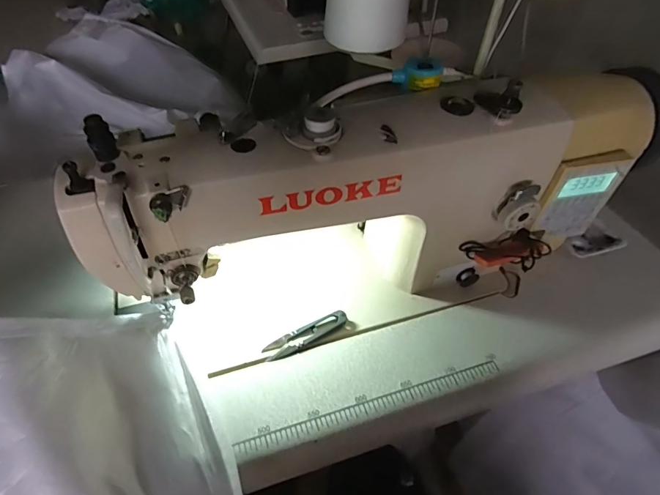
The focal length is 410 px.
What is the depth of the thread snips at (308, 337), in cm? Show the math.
Endpoints: (266, 359), (347, 318)
Physical size ≈ 10.2 cm
Size in the image = √((347 − 266)² + (359 − 318)²) = 91 px
Distance = focal length × physical size ÷ size in the image = 410 × 10.2 ÷ 91 = 46.0 cm
